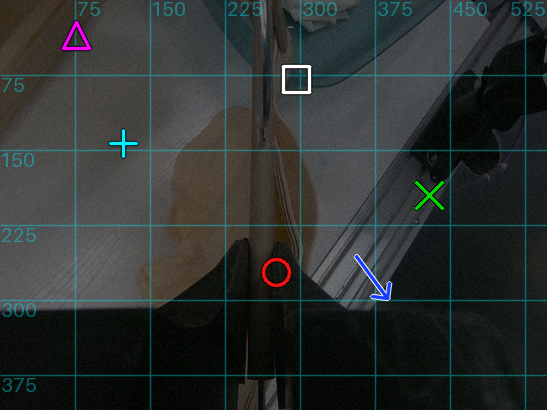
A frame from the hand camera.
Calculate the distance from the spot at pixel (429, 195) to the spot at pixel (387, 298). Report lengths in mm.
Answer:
164 mm.
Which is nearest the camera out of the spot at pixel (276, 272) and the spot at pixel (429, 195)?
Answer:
The spot at pixel (276, 272).
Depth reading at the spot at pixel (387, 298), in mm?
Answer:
431 mm.
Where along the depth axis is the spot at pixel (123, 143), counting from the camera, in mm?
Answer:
352 mm.
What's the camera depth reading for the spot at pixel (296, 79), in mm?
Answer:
344 mm.
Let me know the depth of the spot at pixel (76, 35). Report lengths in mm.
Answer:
349 mm.
